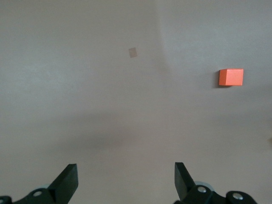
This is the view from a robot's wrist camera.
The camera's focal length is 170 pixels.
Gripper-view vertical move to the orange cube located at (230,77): Up
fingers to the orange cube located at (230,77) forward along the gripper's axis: 33 centimeters
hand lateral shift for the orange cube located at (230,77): 29 centimeters right
